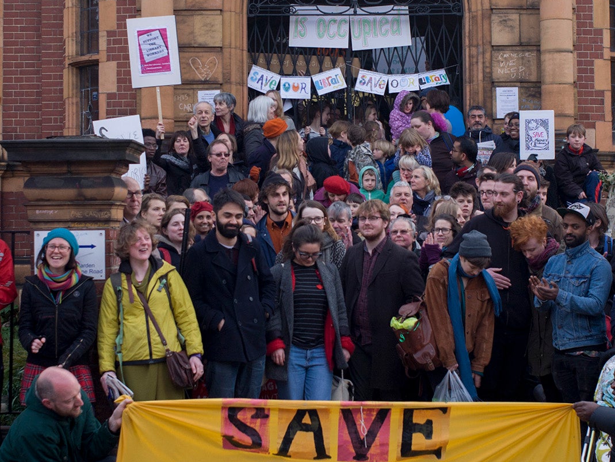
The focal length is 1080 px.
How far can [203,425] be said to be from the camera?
657 centimetres

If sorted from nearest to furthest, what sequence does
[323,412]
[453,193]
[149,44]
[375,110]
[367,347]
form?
[323,412], [367,347], [453,193], [149,44], [375,110]

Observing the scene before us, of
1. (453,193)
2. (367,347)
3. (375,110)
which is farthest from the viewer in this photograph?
(375,110)

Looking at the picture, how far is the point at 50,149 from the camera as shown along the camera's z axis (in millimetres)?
8287

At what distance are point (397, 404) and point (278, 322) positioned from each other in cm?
132

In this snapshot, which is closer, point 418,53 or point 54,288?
point 54,288

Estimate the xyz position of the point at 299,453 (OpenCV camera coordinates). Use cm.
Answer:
(-5, 133, 656)

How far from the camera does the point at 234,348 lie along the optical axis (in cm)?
738

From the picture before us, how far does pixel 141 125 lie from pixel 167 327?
6.48m

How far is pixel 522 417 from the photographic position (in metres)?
6.50

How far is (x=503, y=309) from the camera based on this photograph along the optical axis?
7.85 meters

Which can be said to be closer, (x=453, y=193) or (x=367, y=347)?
(x=367, y=347)

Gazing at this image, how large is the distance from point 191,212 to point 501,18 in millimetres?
7445

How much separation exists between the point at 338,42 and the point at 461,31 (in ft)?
5.83

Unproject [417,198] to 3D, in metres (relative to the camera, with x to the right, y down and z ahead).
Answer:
(1.05, -0.31, 10.37)

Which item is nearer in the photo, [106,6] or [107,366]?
[107,366]

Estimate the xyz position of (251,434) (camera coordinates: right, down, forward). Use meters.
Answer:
(-0.33, 1.21, 6.58)

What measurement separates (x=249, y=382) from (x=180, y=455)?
1.08 metres

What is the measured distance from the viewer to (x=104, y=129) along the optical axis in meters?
12.1

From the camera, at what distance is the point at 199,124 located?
39.0ft

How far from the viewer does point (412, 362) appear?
7.64 meters

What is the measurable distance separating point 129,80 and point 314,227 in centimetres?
788

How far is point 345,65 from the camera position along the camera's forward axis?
15934mm
